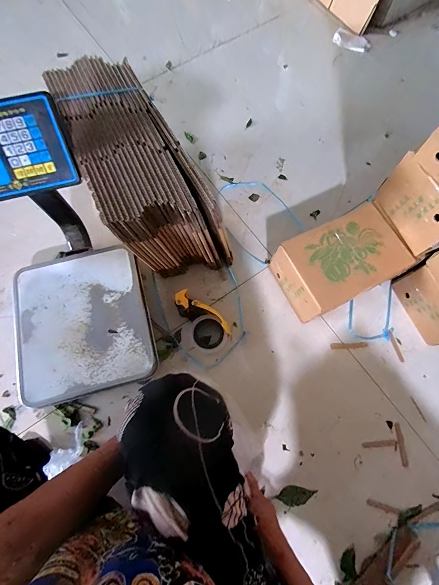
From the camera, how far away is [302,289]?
67.3 centimetres

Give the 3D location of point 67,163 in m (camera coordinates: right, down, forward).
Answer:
(-0.283, -0.240, 0.547)

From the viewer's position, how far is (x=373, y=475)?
0.698 metres

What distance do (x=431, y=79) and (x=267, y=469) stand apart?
4.553 feet

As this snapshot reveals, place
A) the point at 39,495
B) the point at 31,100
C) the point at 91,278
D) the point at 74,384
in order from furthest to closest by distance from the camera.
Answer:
the point at 91,278 > the point at 74,384 > the point at 31,100 > the point at 39,495

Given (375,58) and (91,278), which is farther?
(375,58)

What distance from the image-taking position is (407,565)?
25.00 inches

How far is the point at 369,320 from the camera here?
0.789 meters

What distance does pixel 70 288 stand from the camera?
716mm

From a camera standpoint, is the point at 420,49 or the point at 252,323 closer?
the point at 252,323

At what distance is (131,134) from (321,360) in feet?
2.234

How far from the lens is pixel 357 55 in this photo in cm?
112.7

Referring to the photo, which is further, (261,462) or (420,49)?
(420,49)

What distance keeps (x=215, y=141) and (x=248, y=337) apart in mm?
646

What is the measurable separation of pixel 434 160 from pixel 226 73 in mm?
843

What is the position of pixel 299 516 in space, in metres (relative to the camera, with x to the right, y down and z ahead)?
(0.181, 0.510, 0.669)

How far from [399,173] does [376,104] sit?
59.2 cm

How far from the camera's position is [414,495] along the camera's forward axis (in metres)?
0.692

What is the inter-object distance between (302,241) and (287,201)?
0.269m

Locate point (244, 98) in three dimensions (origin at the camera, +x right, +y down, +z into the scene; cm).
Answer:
(8.7, -68.4, 103.2)

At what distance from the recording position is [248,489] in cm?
57.3

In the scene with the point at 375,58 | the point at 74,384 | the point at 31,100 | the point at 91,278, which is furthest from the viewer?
the point at 375,58

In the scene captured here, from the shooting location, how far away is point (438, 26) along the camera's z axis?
1177 mm
